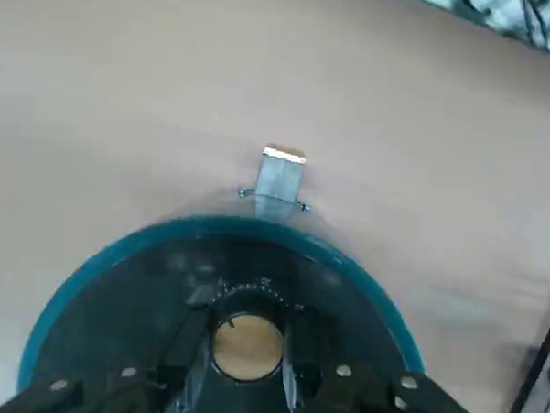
Is the distance from the camera to the round gold-tan knob at (x=246, y=344) greater than the distance to the spot at pixel (x=479, y=262)? (Y/N)
=> N.
Is the distance from the camera to the spot at pixel (x=239, y=180) greater than the distance to the spot at pixel (x=254, y=397)? (Y/N)
=> Y.
Is the distance from the camera to the spot at pixel (x=382, y=233) greater than the distance to the spot at pixel (x=265, y=184)? (Y/N)
=> Y.
I'm checking: the spot at pixel (x=438, y=254) further than 80 cm from the camera? (Y/N)
=> N.
How far off is the spot at pixel (x=292, y=142) from whoever took this picture?
=> Around 42.3 cm.
